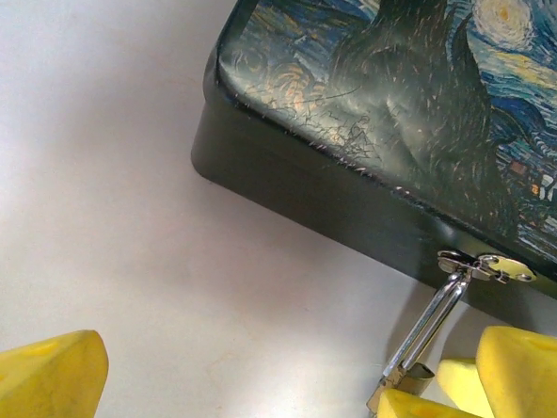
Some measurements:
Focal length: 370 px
[request] how far away is the tin at (405, 98) from the camera in this shot
Give it in millimetres.
[reply] Approximately 119 millimeters.
[request] how far away is pixel (188, 393) from the camera in this shot
Give it in millimetres.
[reply] Approximately 162 millimeters.
[request] how far away is pixel (533, 75) from the camera in this shot
Give it in millimetres.
[reply] Approximately 141 millimeters.
[request] how far away is pixel (80, 281) from the camera in this shot
Give it in millimetres.
[reply] Approximately 157 millimeters.
[request] how far away is pixel (417, 262) from the camera in this shot
Give it in millimetres.
[reply] Approximately 172 millimeters.
[request] how far away is pixel (19, 182) from the camera in this shot
Give it in millimetres.
[reply] Approximately 157 millimeters.
[request] Okay, how far behind pixel (372, 159) does pixel (541, 68) sit? Give it in millimetres.
[reply] Approximately 31 millimeters.
[request] How far off is the tin at (405, 98) from pixel (19, 182)? Give it in millimetres.
[reply] Approximately 157 millimeters.
